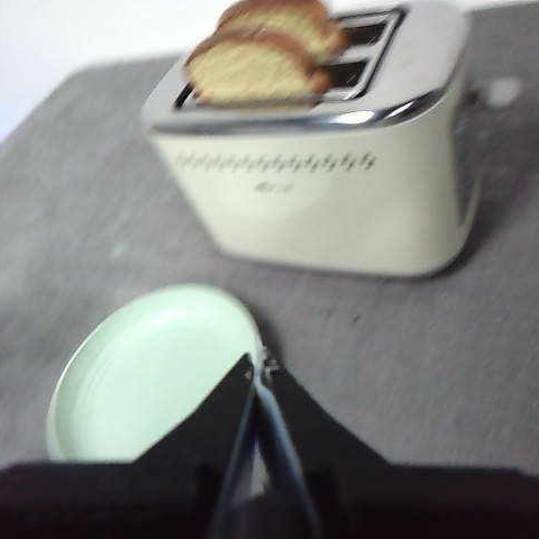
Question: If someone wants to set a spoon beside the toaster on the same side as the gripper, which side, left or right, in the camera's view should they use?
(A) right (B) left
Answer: B

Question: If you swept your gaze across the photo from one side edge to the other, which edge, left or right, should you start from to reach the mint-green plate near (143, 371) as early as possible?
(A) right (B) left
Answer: B

